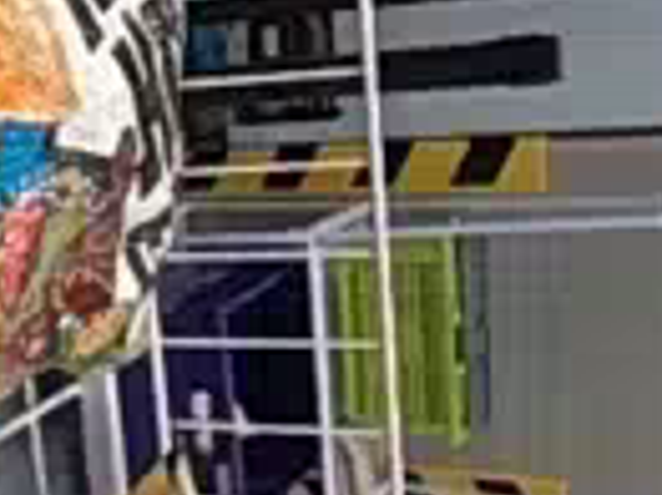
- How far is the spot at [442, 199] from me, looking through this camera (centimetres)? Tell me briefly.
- The spot at [442, 199] has a depth from the camera of 196.3 centimetres.
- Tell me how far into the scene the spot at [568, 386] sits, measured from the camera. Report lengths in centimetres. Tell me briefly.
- Measured from the camera, the spot at [568, 386] is 206.0 centimetres away.
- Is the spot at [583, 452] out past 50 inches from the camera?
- Yes
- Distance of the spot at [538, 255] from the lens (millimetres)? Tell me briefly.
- The estimated depth of the spot at [538, 255] from the camera is 2043 millimetres.
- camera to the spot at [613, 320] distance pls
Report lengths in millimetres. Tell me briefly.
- The spot at [613, 320] sits 2009 millimetres from the camera.
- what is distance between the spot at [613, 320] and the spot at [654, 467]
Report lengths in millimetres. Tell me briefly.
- distance from the spot at [613, 320] to the spot at [654, 467] is roughly 273 millimetres
